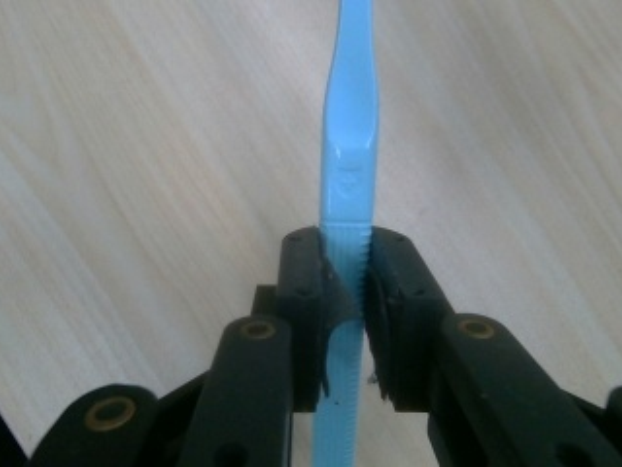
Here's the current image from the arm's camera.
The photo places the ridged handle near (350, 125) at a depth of 8.8 centimeters.
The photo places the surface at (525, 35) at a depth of 16.9 centimeters.
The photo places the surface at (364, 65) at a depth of 8.7 centimeters.
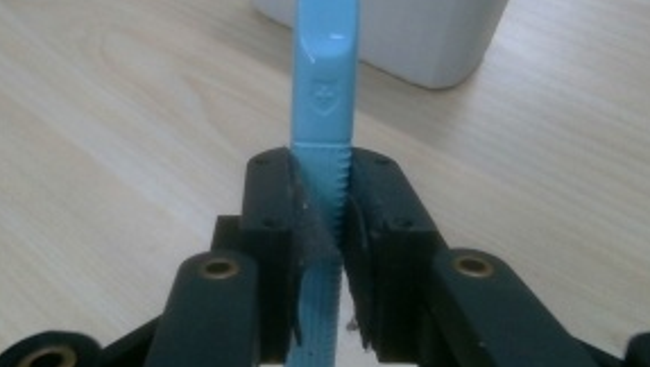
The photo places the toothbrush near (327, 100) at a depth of 9.0 centimeters.
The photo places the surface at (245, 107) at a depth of 26.1 centimeters.
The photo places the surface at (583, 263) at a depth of 22.0 centimeters.
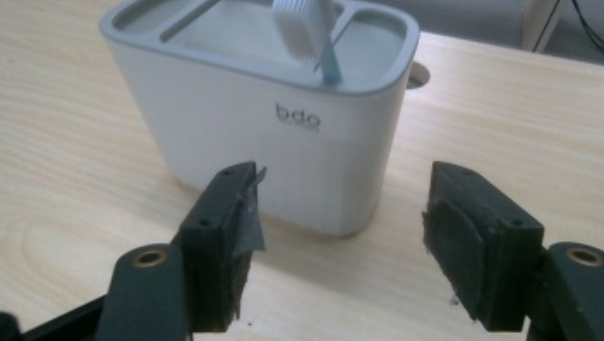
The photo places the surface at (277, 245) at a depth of 22.6 centimeters.
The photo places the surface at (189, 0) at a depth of 21.9 centimeters.
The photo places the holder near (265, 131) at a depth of 17.2 centimeters.
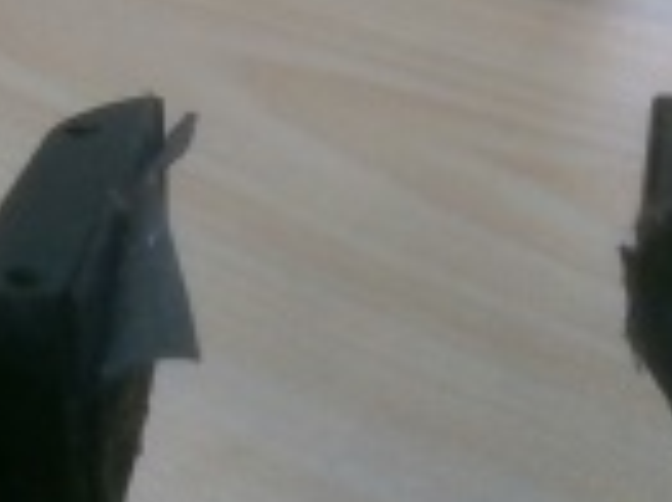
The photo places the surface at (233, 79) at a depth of 19.1 centimeters.
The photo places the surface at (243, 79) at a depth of 19.1 centimeters.
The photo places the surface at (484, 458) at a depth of 14.6 centimeters.
